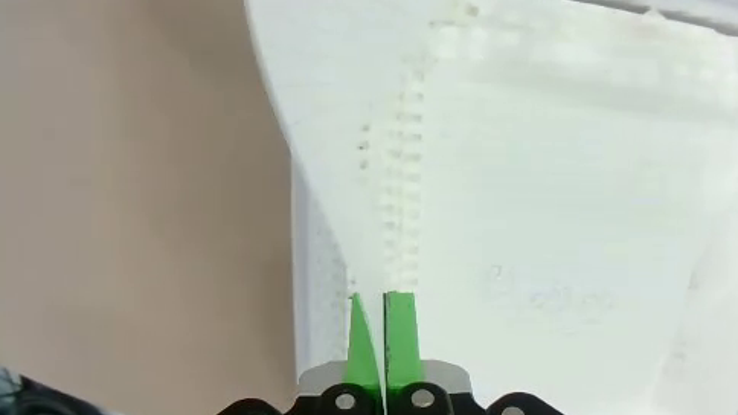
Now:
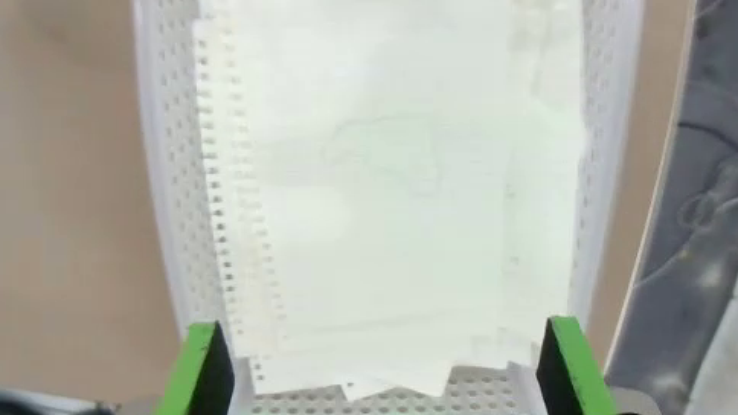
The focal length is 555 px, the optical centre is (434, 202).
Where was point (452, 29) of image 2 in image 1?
[671, 93]
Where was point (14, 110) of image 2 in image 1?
[111, 108]
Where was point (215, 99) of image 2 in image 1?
[371, 137]
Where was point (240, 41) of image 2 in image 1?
[412, 71]
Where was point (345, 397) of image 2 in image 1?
out of view
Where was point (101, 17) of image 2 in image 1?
[231, 14]
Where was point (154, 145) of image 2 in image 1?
[298, 192]
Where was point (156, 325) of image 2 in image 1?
[251, 369]
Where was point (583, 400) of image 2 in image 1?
on the gripper
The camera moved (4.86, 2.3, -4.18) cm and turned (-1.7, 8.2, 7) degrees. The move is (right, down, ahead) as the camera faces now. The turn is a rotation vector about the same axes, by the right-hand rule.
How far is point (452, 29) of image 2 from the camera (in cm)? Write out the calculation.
In image 1: (671, 93)
Lens distortion: too large to triangulate
Depth by eye ≈ 25.2 cm
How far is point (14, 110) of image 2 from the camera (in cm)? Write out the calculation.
In image 1: (111, 108)
Lens distortion: too large to triangulate
Depth by eye ≈ 27.1 cm
